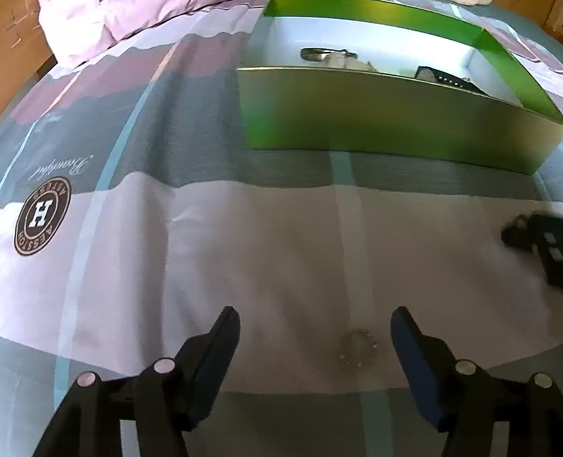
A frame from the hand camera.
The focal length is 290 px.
- How far from the camera would you say the spot at (478, 283) is?
- 155 millimeters
- How far back from the lens is the spot at (371, 19)?
- 266 millimeters
- What's the range from the camera to the spot at (189, 447)?
- 116 millimeters
- which is nearer, the spot at (454, 102) or the spot at (412, 438)
- The spot at (412, 438)
- The spot at (364, 323) is how far from the camera?
- 149 millimeters
- Could you estimate how far the spot at (284, 327) is from the camera?
- 150 millimeters
